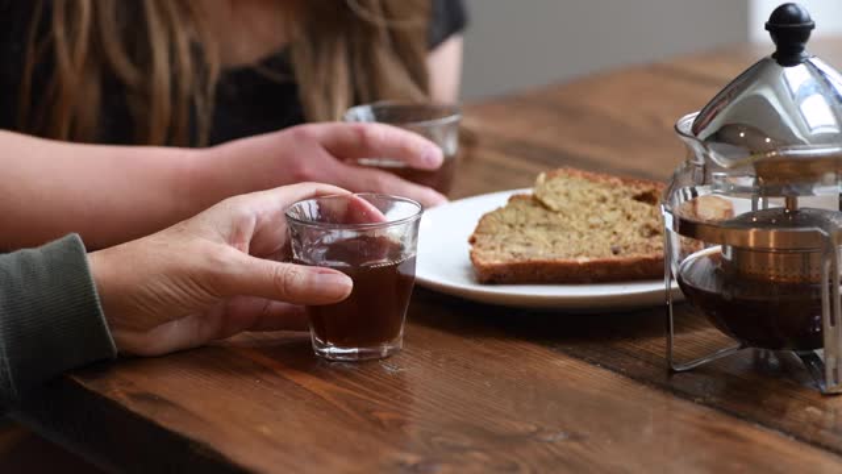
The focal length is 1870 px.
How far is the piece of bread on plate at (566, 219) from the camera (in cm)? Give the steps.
Opposite edges: (468, 241), (662, 240)
Actual size ≈ 11.2 cm
Size in pixels = √((662 - 468)² + (241 - 240)²) = 194 px
Depth = focal length · actual size / size in pixels = 1870 · 11.2 / 194 = 108.0 cm
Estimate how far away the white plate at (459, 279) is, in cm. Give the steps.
Opposite edges: (417, 262), (664, 282)
Actual size ≈ 13.5 cm
Size in pixels = √((664 - 417)² + (282 - 262)²) = 248 px
Depth = focal length · actual size / size in pixels = 1870 · 13.5 / 248 = 101.8 cm
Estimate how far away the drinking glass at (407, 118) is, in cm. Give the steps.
Opposite edges: (343, 119), (461, 119)
Actual size ≈ 7.7 cm
Size in pixels = 461 - 343 = 118 px
Depth = focal length · actual size / size in pixels = 1870 · 7.7 / 118 = 122.0 cm
